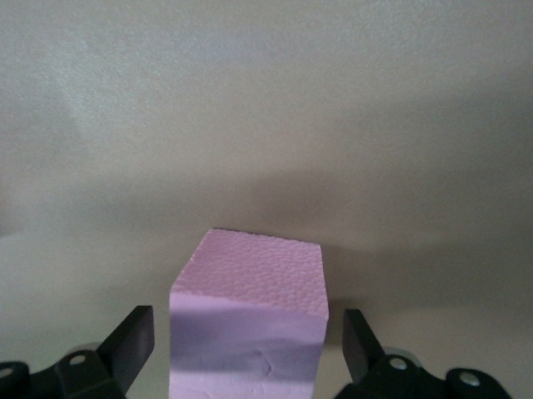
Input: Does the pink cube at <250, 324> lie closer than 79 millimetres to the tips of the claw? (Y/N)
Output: Y
